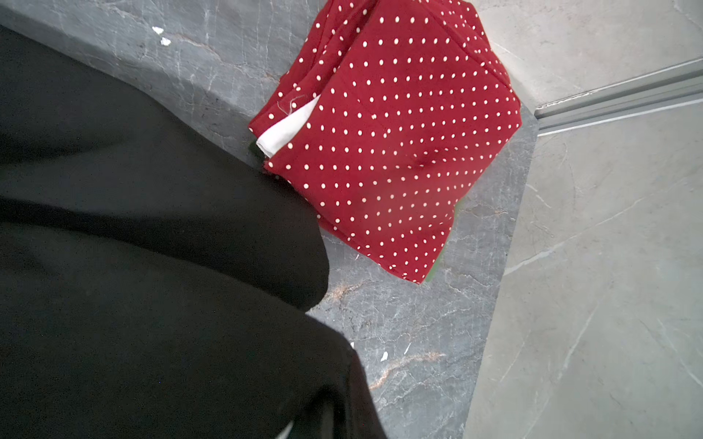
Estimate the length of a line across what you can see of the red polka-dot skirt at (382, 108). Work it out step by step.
Physical size ≈ 19.2 cm
Edge pixels: (298, 56), (483, 171)
Size in pixels = √((483 − 298)² + (171 − 56)²) = 218 px
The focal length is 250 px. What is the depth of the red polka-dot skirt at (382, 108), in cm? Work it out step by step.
Distance = focal length × physical size ÷ size in pixels = 250 × 19.2 ÷ 218 = 22.0 cm
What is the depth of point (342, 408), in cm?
6.5
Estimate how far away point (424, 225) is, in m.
0.227
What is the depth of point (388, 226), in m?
0.206
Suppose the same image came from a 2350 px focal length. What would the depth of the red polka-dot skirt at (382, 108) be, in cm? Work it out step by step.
Distance = focal length × physical size ÷ size in pixels = 2350 × 19.2 ÷ 218 = 207.0 cm
